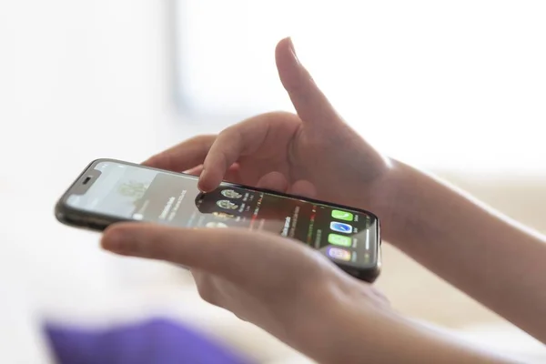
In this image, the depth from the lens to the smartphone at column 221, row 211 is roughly 15 inches.
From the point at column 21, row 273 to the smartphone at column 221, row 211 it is 9 inches.
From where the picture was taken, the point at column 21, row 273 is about 23 inches away.
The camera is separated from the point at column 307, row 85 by 17 inches.
